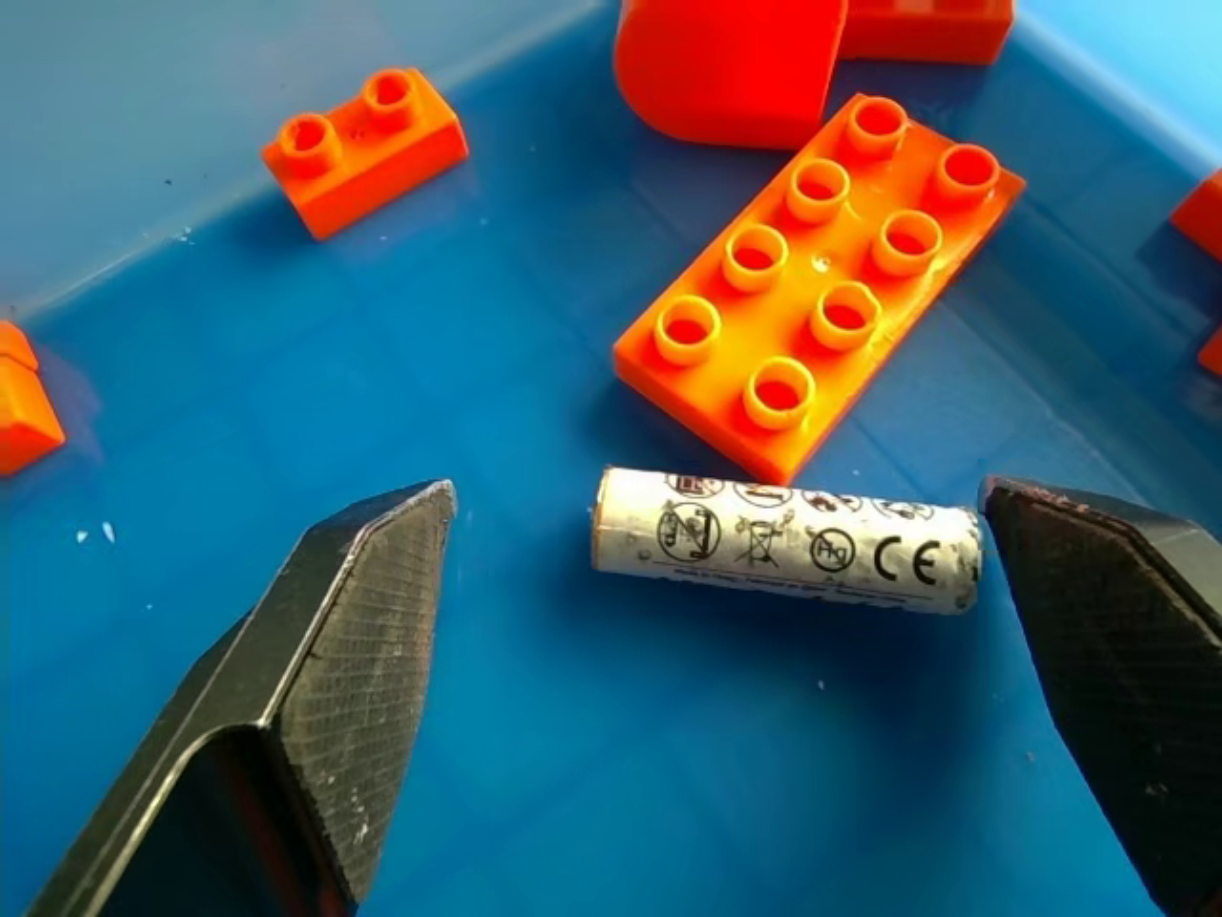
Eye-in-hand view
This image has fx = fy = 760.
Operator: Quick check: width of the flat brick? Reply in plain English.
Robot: I'd say 3.1cm.
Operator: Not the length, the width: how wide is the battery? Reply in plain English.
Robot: I'd estimate 1.3cm.
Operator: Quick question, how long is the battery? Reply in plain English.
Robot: Maybe 4.8cm.
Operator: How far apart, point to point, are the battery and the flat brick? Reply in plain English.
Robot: Roughly 4.4cm in a straight line.
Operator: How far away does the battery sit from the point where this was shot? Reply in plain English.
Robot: That's 9.4cm.
